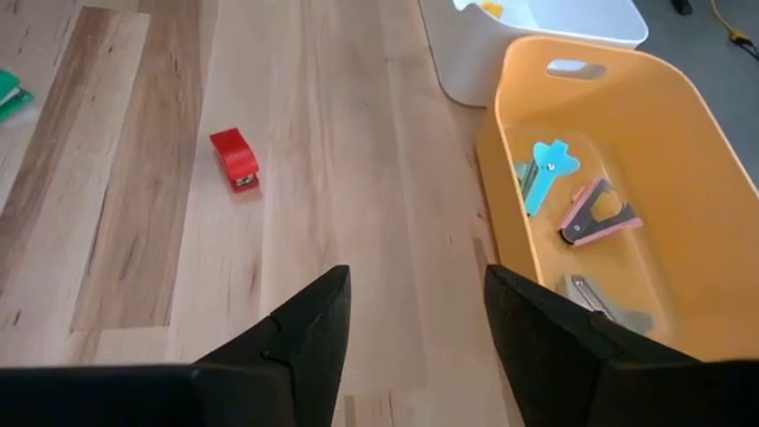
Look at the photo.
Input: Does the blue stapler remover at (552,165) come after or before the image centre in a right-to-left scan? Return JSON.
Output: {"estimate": "before"}
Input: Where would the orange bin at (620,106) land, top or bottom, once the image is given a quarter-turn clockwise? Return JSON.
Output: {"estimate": "bottom"}
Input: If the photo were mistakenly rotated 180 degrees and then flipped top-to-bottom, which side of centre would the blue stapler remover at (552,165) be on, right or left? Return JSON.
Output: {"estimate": "left"}
